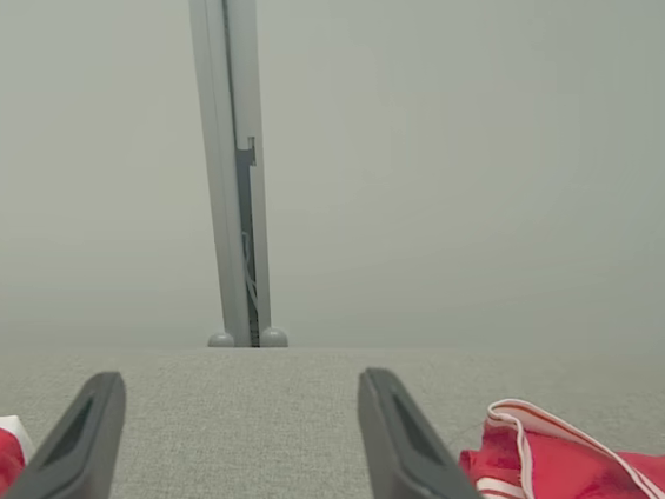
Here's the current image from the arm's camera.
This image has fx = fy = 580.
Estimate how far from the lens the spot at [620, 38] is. 71 cm
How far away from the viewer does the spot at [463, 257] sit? 78 cm
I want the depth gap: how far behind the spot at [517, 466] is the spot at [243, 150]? 43 cm
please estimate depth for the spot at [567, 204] 76 cm
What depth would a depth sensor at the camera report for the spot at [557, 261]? 78 cm
